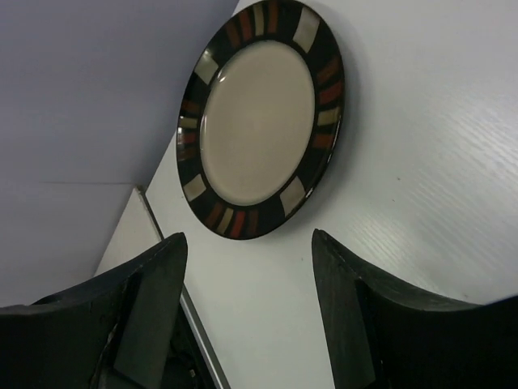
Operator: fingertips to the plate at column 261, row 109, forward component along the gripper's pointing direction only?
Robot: Ignoring sideways offset, the plate at column 261, row 109 is ahead of the fingertips along the gripper's axis by 0.180 m.
